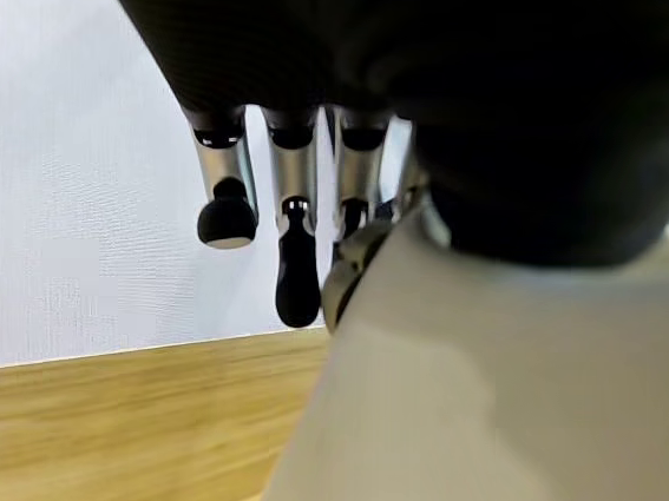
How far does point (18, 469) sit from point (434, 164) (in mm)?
162

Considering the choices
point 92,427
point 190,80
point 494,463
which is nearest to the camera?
point 494,463

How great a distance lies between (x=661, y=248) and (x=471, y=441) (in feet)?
0.149

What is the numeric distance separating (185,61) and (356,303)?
5.3 cm

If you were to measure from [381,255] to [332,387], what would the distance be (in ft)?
0.098

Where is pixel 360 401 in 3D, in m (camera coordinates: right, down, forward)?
(0.005, 0.030, 0.070)

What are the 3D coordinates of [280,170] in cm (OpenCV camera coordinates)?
(-2.0, -2.9, 14.1)

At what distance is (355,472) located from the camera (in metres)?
0.075

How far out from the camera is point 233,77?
0.068 m

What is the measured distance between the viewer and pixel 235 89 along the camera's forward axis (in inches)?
2.77

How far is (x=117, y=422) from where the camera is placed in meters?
0.141

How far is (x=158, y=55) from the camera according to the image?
0.220ft

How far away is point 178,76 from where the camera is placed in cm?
7.0

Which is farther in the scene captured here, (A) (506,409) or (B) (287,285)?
(B) (287,285)

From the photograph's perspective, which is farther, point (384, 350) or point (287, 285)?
point (287, 285)

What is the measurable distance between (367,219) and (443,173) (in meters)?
0.086

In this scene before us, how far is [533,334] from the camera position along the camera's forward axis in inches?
2.14

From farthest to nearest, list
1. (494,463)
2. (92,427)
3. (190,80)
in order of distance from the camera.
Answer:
(92,427), (190,80), (494,463)

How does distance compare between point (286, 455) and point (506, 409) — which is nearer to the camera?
point (506, 409)

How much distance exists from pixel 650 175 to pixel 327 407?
68 mm

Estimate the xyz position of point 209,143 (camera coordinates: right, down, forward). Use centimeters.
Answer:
(-3.7, -3.2, 11.6)

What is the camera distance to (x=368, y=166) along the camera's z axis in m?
0.125

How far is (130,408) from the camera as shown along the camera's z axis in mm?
145
